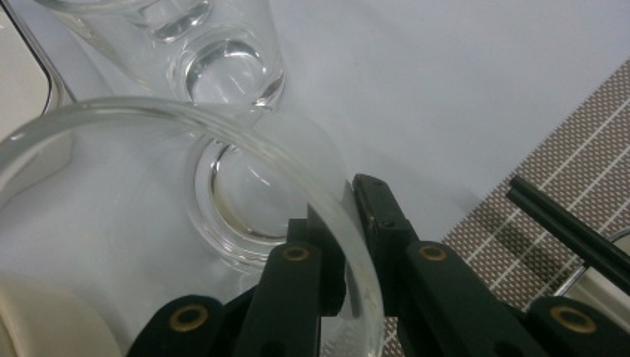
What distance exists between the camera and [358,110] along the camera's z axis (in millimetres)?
160

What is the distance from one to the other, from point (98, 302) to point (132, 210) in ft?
0.144

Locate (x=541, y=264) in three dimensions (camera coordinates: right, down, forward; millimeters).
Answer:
(89, 34, 126)

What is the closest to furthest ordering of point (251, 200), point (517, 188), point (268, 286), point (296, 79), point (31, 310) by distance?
point (268, 286), point (31, 310), point (517, 188), point (251, 200), point (296, 79)

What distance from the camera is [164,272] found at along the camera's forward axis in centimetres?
14.5

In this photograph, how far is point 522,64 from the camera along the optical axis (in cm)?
15.7

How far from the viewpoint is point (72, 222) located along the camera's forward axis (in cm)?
16.2

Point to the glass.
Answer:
(186, 222)

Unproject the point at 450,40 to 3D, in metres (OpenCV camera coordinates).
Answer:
(0.071, -0.072, 0.167)

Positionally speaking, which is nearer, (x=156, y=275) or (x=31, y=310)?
(x=31, y=310)

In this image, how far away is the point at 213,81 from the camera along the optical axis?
175 mm

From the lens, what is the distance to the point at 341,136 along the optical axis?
15.7cm

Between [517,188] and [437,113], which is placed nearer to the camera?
[517,188]

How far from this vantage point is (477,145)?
0.146 metres

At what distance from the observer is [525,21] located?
0.541 feet

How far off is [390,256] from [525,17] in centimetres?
16.4

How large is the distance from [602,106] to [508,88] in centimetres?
3.9

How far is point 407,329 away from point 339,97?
12.0cm
